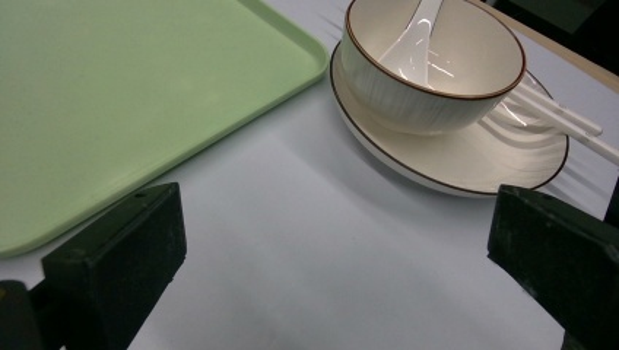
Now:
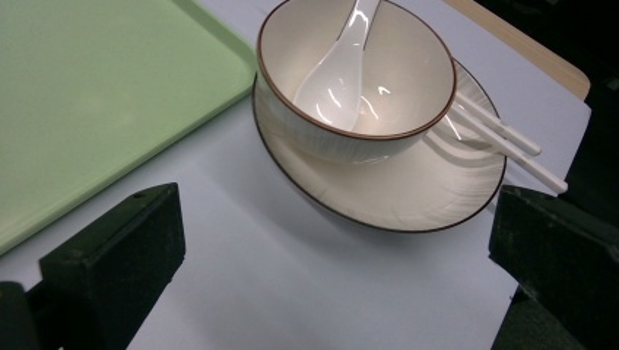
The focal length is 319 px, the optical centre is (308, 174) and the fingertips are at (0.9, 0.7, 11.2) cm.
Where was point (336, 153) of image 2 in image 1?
[419, 115]
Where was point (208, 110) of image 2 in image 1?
[284, 91]
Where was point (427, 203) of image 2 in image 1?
[490, 176]
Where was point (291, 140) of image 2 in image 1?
[370, 113]
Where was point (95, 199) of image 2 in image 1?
[191, 160]
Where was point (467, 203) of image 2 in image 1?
[530, 176]
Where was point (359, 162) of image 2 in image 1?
[435, 132]
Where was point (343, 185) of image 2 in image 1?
[415, 155]
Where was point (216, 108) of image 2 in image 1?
[292, 90]
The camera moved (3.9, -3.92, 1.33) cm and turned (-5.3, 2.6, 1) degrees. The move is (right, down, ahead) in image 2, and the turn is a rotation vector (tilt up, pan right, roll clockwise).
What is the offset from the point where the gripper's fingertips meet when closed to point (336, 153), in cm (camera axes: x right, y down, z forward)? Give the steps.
In image 1: (419, 115)
Lens distortion: small
Corrected for the turn = (419, 115) rotated by (5.3, -2.6, -1) degrees = (404, 83)
Disparity in y = 83 - 153 = -70 px
Pixels from centre = 83 - 174 = -91 px
Depth = (focal length × move down - pixels from centre × move ahead) / disparity = (319 × (-3.92) - (-91) × 1.33) / (-70) = (-1250.48 - (-121.03)) / (-70) = -1129.45 / (-70) = 16.1 cm
Right of the camera = (x - centre x) × depth / focal length = (336 - 308) × 16.1 / 319 = 1.4 cm
Down from the camera = (y - centre y) × depth / focal length = (153 - 174) × 16.1 / 319 = -1.1 cm
From the fingertips = (right, down, depth) - fingertips = (1.4, -1.1, 16.1) - (0.9, 0.7, 11.2) = (0.5, -1.8, 4.9) cm
Between the fingers? no
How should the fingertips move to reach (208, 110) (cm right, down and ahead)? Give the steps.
In image 1: (284, 91)
Lens distortion: small
Corrected for the turn = (284, 91) rotated by (5.3, -2.6, -1) degrees = (267, 59)
Disparity in x = 267 - 208 = 59 px
Pixels from centre = 267 - 308 = -41 px
Depth = (focal length × move right - pixels from centre × move ahead) / disparity = (319 × 3.9 - (-41) × 1.33) / 59 = (1244.1 - (-54.53)) / 59 = 1298.63 / 59 = 22.0 cm
Right of the camera ≈ -7.0 cm
Down from the camera ≈ -4.5 cm
From the fingertips = (right, down, depth) - fingertips = (-7.0, -4.5, 22.0) - (0.9, 0.7, 11.2) = (-7.9, -5.2, 10.8) cm
Between the fingers? no
